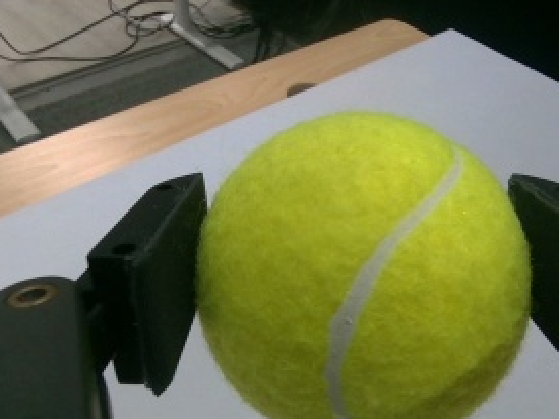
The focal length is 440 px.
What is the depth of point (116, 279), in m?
0.074
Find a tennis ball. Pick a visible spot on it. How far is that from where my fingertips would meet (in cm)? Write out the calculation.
Where the fingertips would meet: pixel (346, 223), depth: about 10.8 cm
Tennis ball: pixel (364, 285), depth: about 7.3 cm
Forward = object depth - fingertip depth = 7.3 - 10.8 = -3.5 cm
Right of the fingertips: about 0.2 cm
Down from the fingertips: about 1.2 cm
Straight-line distance = sqrt(forward^2 + right^2 + down^2) = sqrt((-3.5)^2 + 0.2^2 + 1.2^2) = 3.7 cm
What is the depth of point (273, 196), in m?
0.081
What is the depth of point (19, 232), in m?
0.303
